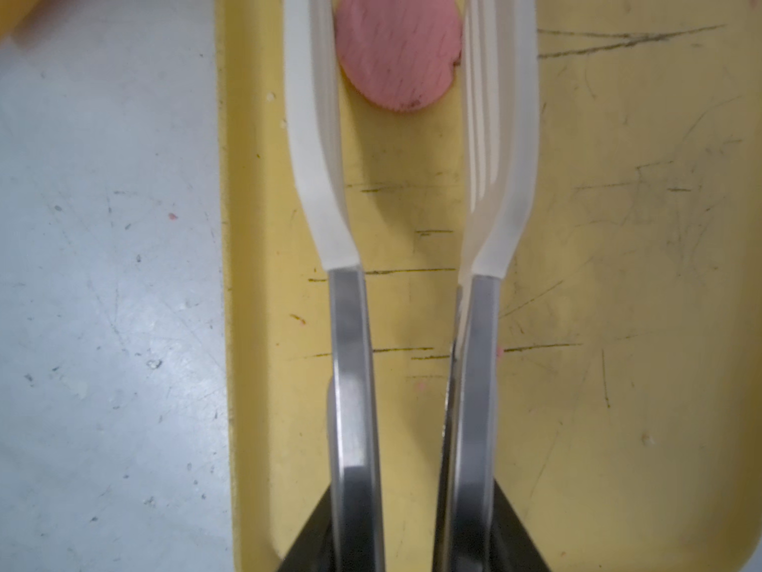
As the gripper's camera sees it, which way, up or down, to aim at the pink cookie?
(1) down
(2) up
(2) up

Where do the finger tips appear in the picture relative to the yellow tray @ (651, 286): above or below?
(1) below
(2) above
(1) below

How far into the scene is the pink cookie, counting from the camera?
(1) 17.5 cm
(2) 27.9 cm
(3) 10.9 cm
(3) 10.9 cm

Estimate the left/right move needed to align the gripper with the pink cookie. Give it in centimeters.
left by 0.6 cm

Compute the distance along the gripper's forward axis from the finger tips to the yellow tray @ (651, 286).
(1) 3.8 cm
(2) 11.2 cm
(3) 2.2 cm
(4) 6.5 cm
(4) 6.5 cm

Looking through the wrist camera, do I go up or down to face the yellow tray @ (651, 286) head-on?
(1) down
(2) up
(2) up

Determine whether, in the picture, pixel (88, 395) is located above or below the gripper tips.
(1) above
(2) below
(1) above

